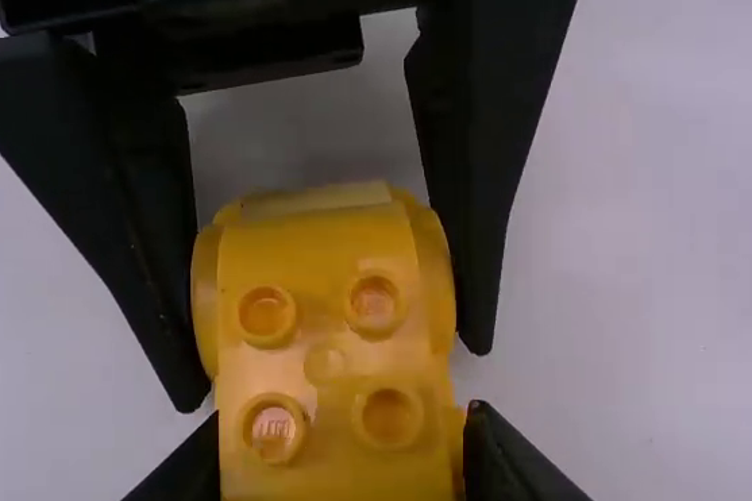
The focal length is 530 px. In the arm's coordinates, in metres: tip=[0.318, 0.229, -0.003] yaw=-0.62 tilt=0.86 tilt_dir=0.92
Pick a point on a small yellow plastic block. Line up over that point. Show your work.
Small yellow plastic block: pixel (324, 289)
Where the gripper would land: (355, 432)
Gap right in the image ≈ -0.005 m
Gap up in the image ≈ 0.021 m
Image right, in the arm's axes = (cos(yaw), sin(yaw)) = (cos(-0.62), sin(-0.62)) = (0.814, -0.581)
Image up, in the arm's axes = (-sin(yaw), cos(yaw)) = (0.581, 0.814)
Move = gap right * image right + gap up * image up = -0.005 * (0.814, -0.581) + 0.021 * (0.581, 0.814) = (0.008, 0.020) m
Target = tip + move = (0.318, 0.229) + (0.008, 0.020) = (0.326, 0.249) m
Length of the move = sqrt(0.008^2 + 0.020^2) = 0.022 m
Lined up already (within 0.02 m)? 0.022 >= 0.02, so no
